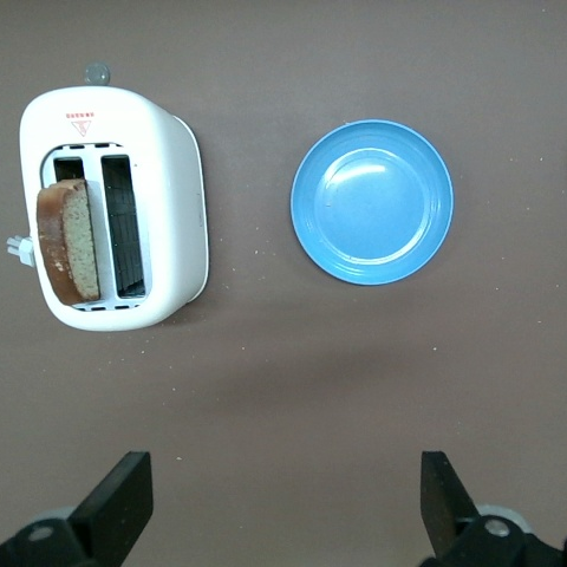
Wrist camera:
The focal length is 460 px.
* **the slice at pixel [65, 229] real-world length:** 10 cm
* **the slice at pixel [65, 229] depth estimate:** 36 cm
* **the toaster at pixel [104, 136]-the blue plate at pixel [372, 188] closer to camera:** the toaster
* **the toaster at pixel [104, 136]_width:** 18 cm
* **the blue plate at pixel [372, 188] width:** 20 cm
